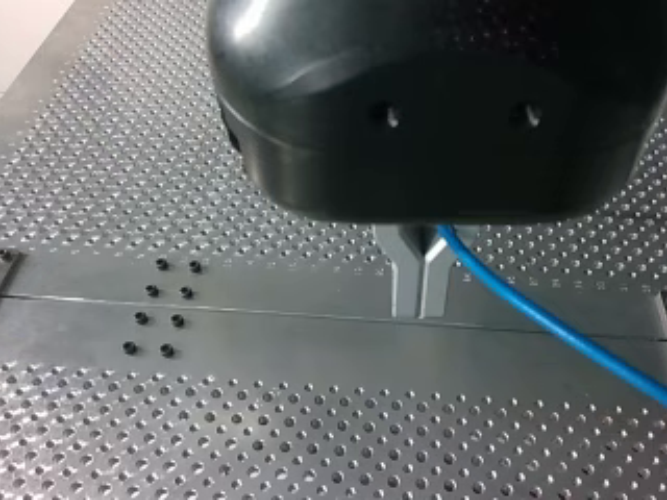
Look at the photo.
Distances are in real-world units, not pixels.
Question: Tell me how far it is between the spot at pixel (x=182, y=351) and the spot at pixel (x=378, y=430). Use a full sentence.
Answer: The distance of the spot at pixel (x=182, y=351) from the spot at pixel (x=378, y=430) is about 6.8 inches.

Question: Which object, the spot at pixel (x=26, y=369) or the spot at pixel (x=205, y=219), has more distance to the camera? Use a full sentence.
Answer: Of the spot at pixel (x=26, y=369) and the spot at pixel (x=205, y=219), the one with the larger depth is the spot at pixel (x=205, y=219).

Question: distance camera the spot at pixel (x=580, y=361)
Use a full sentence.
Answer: The estimated depth of the spot at pixel (x=580, y=361) from the camera is 19.9 inches.

